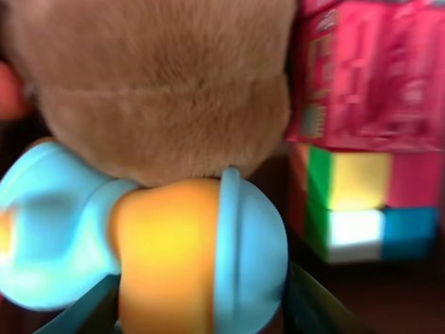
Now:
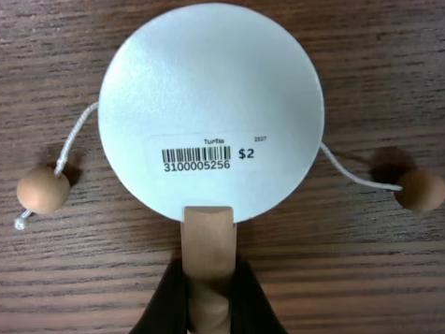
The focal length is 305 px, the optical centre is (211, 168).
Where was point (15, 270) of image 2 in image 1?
out of view
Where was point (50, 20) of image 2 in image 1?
out of view
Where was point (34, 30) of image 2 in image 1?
out of view
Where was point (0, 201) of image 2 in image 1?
out of view
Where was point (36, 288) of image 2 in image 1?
out of view
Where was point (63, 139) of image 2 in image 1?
out of view
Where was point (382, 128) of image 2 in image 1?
out of view
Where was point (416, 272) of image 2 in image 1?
out of view
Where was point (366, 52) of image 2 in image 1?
out of view
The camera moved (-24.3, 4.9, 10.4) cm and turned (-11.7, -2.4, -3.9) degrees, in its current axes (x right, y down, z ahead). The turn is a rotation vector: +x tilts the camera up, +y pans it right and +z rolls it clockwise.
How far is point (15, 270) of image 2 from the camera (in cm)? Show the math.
Match in image 1: out of view, so can't triangulate
Estimated depth ≈ 9.4 cm
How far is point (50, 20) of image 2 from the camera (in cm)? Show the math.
Match in image 1: out of view, so can't triangulate
Estimated depth ≈ 6.8 cm
